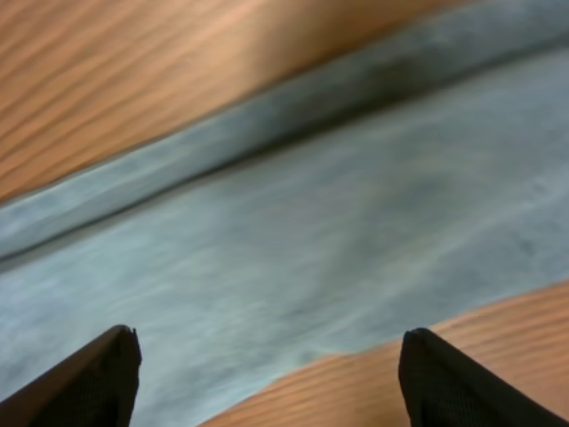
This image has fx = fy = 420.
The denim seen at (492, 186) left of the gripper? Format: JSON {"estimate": false}
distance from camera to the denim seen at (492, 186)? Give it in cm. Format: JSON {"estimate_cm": 22.4}
